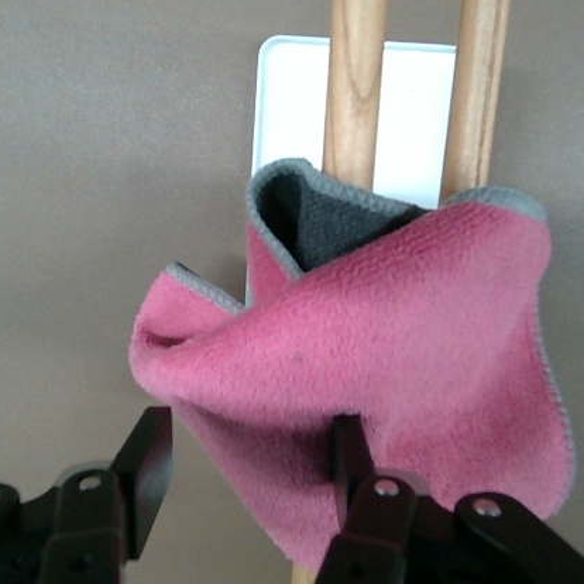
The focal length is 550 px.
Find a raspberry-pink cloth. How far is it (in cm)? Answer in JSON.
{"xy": [394, 315], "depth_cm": 13.4}
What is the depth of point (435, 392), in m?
0.152
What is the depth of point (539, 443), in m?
0.163
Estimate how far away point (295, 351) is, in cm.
13.5
